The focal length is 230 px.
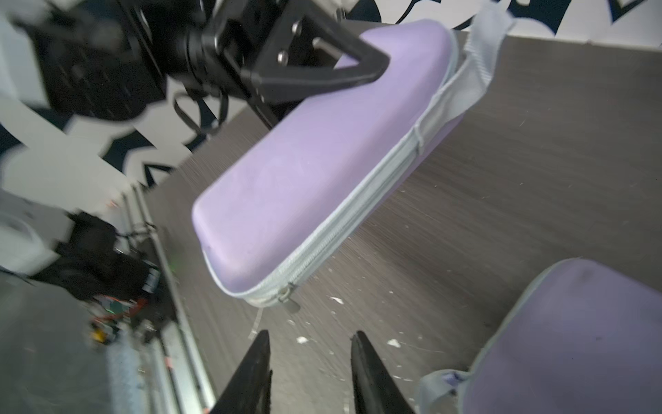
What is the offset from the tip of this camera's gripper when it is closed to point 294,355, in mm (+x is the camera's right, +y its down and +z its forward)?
(-30, 108, 175)

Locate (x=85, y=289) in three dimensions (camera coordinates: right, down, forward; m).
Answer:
(-0.309, 0.099, 0.305)

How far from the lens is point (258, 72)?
0.138 meters

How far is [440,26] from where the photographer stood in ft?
0.410

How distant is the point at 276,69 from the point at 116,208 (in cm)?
62.7

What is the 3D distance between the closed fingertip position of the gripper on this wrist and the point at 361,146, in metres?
0.084

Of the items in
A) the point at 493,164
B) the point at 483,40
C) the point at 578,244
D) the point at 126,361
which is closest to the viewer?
the point at 483,40

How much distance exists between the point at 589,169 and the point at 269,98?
36.0cm

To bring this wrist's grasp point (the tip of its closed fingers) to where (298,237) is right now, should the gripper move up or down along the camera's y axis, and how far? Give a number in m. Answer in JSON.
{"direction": "up", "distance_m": 0.038}

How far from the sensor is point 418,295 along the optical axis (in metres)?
0.258

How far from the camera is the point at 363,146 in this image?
0.373 feet

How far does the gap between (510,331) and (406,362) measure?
10.1 cm

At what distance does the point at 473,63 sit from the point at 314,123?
0.276 feet

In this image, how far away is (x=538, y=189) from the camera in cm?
27.1

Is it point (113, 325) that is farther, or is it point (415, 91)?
point (113, 325)

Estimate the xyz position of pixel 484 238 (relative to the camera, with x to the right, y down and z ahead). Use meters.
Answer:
(0.189, 0.031, 0.265)

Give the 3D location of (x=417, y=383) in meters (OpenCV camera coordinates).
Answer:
(0.094, 0.156, 0.222)

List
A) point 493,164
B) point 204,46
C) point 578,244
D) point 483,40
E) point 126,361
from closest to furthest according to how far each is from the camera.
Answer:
point 483,40 < point 204,46 < point 578,244 < point 493,164 < point 126,361

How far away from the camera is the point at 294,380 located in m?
0.257

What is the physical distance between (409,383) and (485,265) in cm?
13.9

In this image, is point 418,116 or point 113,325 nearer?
point 418,116

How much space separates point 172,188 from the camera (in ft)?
1.740

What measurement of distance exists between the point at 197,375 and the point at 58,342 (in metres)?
0.310

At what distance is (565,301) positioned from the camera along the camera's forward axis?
215 millimetres

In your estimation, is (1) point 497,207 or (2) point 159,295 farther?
(2) point 159,295

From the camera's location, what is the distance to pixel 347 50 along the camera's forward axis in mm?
140

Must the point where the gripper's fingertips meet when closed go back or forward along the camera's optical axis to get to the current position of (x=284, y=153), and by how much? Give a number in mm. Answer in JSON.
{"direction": "forward", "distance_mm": 33}
